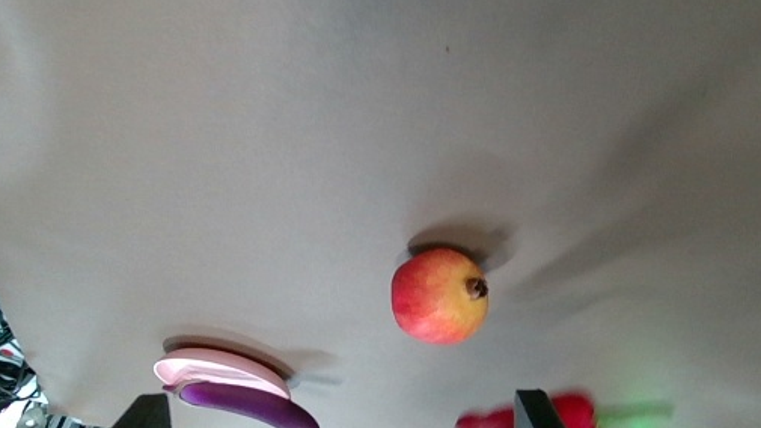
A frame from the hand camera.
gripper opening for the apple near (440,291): 0.074 metres.
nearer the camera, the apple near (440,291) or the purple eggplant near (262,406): The apple.
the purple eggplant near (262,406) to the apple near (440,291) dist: 0.472 metres.
